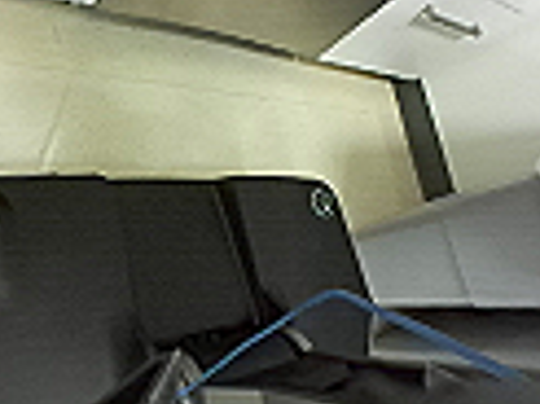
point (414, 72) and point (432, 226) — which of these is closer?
point (432, 226)

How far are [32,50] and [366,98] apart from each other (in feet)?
3.453

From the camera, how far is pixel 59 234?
0.458 meters

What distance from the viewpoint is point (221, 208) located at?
653mm

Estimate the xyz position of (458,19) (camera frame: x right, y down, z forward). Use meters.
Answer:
(0.511, -0.498, 1.135)

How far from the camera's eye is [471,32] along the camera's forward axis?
117.5 cm

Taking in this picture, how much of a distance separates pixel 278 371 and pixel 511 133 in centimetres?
117.5

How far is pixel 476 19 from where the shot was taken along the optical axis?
1.156 metres

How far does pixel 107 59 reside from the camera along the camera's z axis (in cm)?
87.7

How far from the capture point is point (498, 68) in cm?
127.6

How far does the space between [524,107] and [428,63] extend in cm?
31.7

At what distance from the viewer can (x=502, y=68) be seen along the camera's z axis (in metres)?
1.268

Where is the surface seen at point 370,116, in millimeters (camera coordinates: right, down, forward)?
(348, -299, 1427)

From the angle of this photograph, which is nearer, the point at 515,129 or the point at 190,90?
the point at 190,90

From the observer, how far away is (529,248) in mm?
749

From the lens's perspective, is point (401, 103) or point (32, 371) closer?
point (32, 371)

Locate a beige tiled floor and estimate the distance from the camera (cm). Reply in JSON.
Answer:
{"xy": [90, 107], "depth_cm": 82.7}

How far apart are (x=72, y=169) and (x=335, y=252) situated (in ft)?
1.766
